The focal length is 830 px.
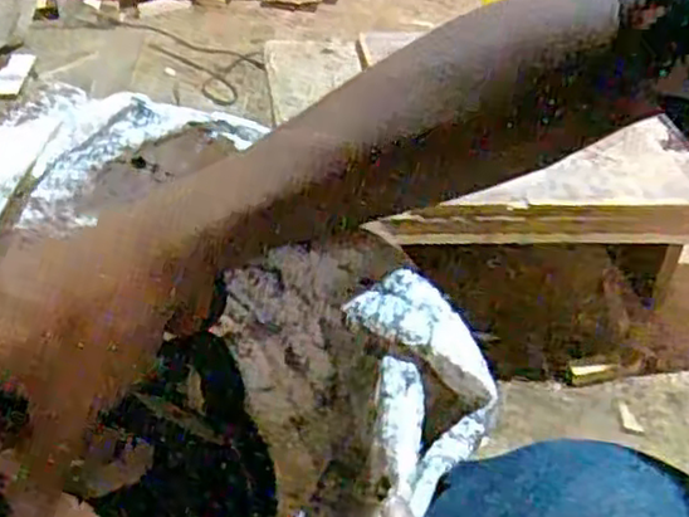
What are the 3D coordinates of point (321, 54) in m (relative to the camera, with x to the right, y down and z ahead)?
(-0.032, -0.280, 1.120)

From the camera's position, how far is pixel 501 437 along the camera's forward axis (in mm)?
855

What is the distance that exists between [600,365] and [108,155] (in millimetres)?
720

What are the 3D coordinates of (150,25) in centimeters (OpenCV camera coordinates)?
(-36.0, -43.1, 147.5)

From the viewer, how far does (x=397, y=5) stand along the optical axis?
1.718m

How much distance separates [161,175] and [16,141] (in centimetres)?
7.3

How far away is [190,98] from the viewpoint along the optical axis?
52.87 inches

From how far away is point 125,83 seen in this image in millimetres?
1337

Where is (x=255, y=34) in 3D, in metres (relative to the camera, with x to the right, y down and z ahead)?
(-0.167, -0.424, 1.528)

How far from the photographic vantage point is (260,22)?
1.575 metres

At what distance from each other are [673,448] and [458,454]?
2.089 ft

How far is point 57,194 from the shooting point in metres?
0.365

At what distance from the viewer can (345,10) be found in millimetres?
1642

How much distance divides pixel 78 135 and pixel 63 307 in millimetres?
81

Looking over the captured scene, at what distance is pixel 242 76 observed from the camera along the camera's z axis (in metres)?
1.399

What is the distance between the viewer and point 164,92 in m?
1.367
